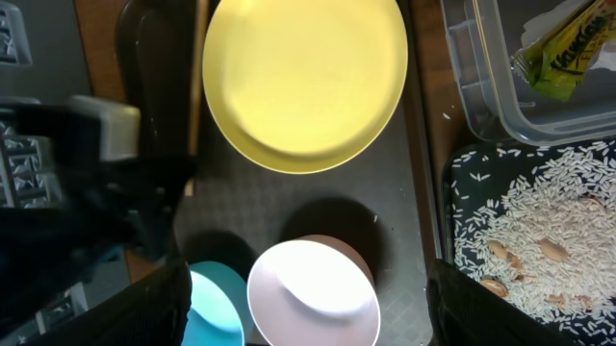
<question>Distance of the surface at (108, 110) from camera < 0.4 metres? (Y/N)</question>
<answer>Y</answer>
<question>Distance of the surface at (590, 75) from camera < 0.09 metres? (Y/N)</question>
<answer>N</answer>
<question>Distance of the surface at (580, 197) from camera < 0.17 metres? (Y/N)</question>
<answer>N</answer>
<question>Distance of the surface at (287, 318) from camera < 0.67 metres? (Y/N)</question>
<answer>Y</answer>
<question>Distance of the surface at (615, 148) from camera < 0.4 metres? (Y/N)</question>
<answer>Y</answer>
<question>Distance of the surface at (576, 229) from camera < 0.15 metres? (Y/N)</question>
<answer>N</answer>
